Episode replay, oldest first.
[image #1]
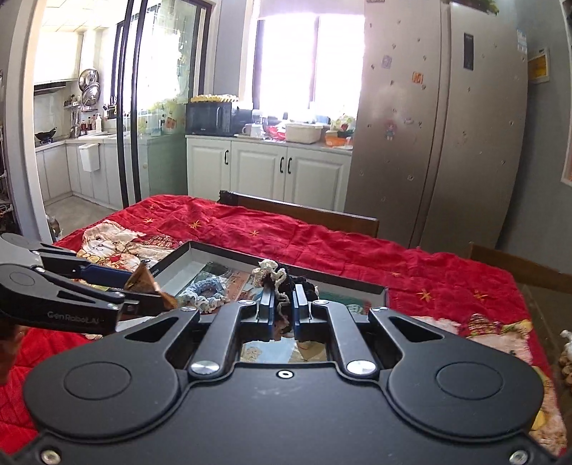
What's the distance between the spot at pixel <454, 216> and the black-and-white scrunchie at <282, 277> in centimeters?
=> Close to 135.2 cm.
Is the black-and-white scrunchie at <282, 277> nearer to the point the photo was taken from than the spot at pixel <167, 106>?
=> yes
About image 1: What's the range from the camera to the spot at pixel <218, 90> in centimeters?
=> That's 217.5 cm.
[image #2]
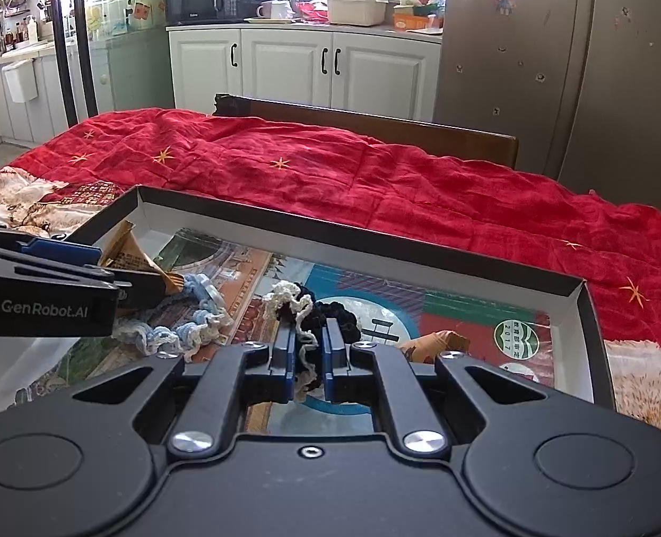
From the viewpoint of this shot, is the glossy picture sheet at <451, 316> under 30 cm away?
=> yes
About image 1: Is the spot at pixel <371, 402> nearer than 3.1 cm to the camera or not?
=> no
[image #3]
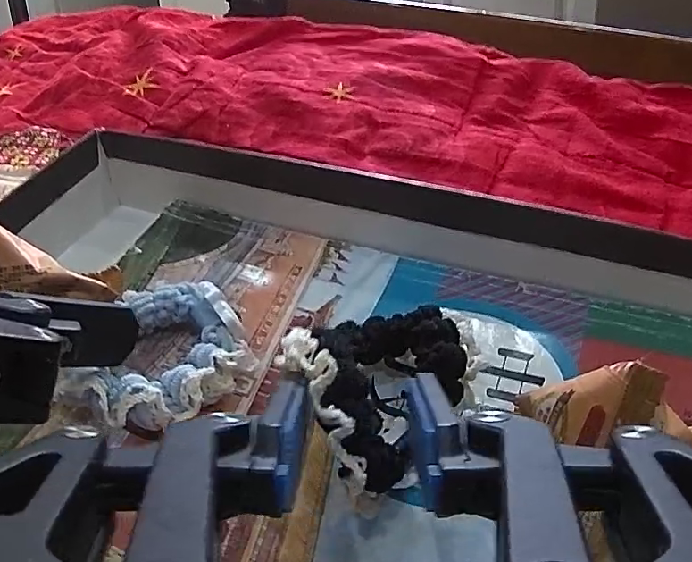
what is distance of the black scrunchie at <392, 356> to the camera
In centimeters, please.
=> I'd estimate 18.4 cm.
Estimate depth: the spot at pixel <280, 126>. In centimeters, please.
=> Somewhere near 35.9 cm.
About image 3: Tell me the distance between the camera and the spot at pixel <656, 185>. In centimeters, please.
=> I'd say 30.3 cm.
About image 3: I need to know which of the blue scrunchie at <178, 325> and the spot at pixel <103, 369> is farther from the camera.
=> I think the blue scrunchie at <178, 325>.
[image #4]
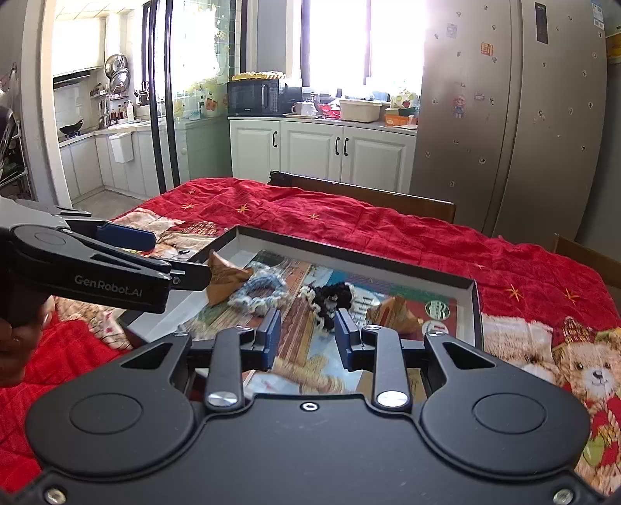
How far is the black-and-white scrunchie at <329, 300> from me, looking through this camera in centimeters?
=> I'd say 28.1 cm.
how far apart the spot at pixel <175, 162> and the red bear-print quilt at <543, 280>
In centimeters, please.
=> Around 200.1 cm.
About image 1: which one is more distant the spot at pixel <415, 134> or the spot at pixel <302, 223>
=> The spot at pixel <415, 134> is deeper.
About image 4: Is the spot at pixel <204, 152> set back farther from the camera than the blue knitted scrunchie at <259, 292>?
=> yes
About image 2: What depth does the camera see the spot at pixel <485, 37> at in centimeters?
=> Close to 94.2 cm.
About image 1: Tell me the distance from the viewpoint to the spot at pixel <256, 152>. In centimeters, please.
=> Its depth is about 185.6 cm.
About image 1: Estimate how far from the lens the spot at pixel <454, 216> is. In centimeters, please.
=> It's about 116.7 cm away.
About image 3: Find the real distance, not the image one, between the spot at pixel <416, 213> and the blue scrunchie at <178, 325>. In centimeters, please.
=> Roughly 9.5 cm in a straight line.
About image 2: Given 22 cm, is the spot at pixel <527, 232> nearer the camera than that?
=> no
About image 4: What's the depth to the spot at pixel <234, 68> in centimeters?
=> Roughly 199.5 cm.
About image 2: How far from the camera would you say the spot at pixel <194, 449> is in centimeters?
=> 5.5 cm.
